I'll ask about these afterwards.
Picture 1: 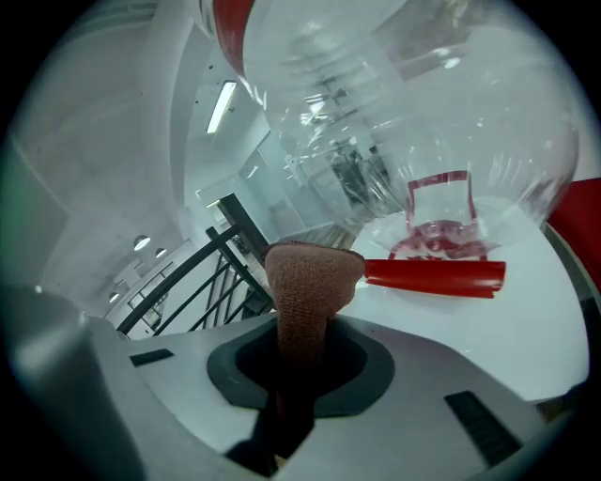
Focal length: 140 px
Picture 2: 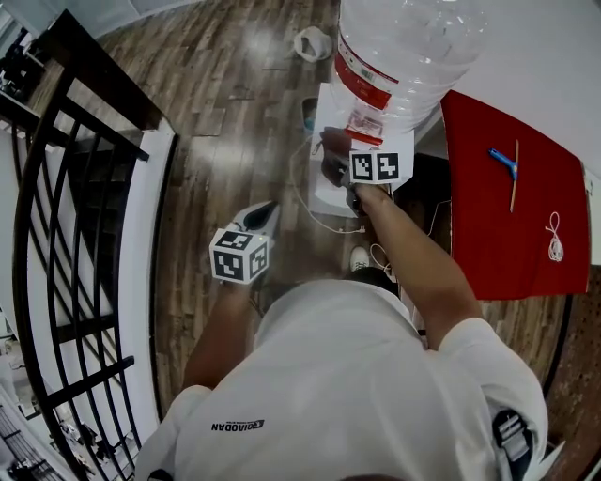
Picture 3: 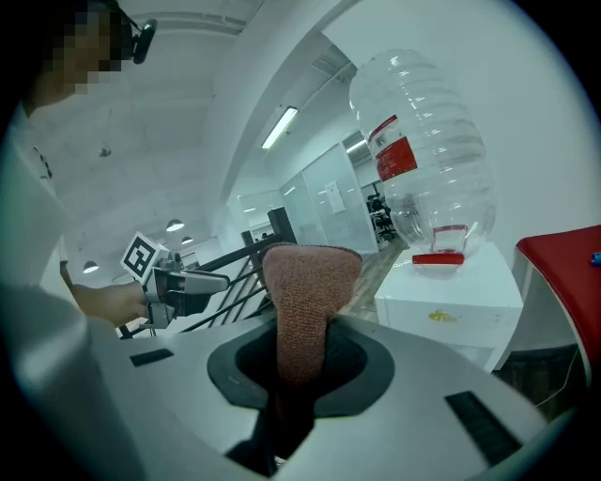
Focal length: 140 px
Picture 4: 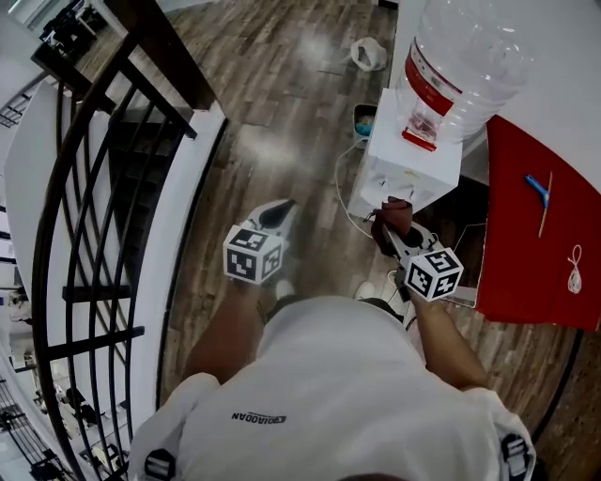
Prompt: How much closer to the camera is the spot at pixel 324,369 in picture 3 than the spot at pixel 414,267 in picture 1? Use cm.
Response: 2.2 cm

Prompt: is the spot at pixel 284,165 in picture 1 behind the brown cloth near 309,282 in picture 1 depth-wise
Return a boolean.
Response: true

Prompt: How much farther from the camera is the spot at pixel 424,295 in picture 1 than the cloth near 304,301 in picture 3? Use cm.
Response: 2.5 cm

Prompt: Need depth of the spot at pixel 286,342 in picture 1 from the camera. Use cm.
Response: about 7.6 cm

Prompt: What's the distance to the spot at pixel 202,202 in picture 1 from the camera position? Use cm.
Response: about 282.3 cm

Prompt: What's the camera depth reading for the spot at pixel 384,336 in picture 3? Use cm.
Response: about 6.2 cm

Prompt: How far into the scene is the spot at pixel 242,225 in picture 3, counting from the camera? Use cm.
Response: about 337.4 cm

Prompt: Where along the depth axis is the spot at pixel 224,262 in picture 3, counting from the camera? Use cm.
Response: about 104.0 cm

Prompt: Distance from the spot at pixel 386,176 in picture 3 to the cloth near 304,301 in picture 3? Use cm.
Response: about 29.6 cm

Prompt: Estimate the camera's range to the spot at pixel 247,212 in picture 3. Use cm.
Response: about 354.4 cm

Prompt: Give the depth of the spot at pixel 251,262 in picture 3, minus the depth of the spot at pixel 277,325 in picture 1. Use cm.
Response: 247.5 cm

